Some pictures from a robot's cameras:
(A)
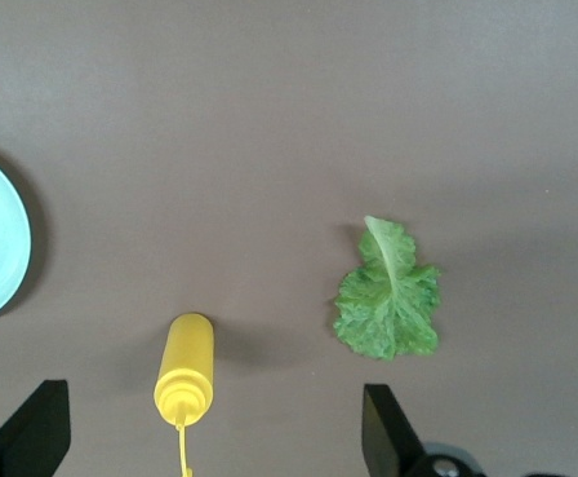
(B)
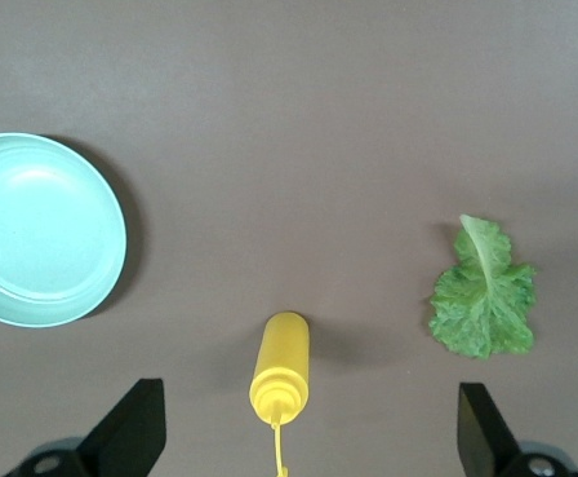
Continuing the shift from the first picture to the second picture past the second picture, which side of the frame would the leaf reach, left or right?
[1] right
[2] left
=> 1
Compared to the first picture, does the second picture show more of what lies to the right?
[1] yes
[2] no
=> 2
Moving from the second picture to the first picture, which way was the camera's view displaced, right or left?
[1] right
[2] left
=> 1
